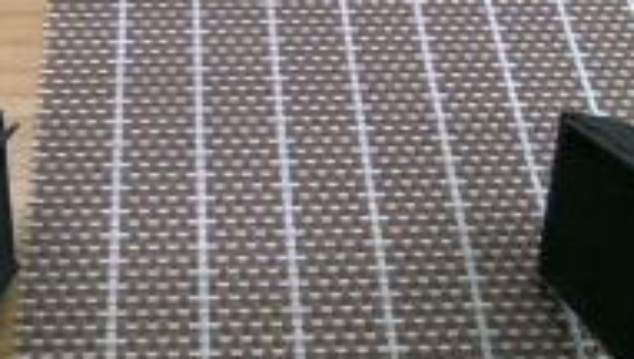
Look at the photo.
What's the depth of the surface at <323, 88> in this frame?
The z-distance from the camera to the surface at <323, 88> is 11.8 cm.
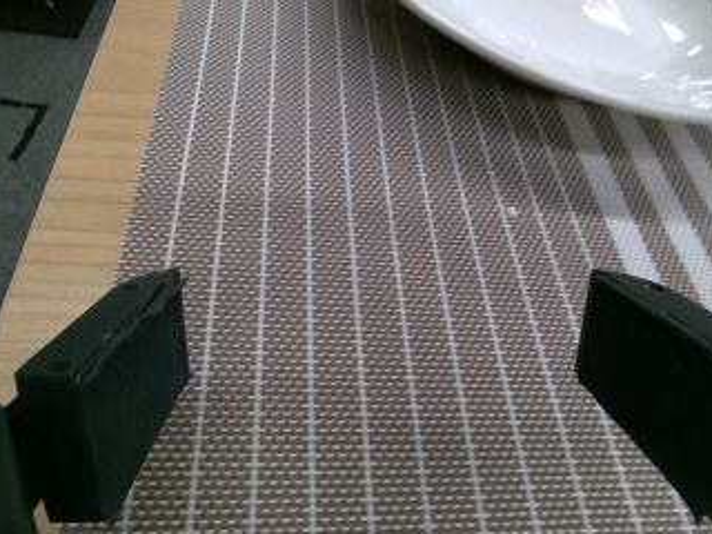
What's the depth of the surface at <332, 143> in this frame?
The z-distance from the camera to the surface at <332, 143> is 16.3 cm.
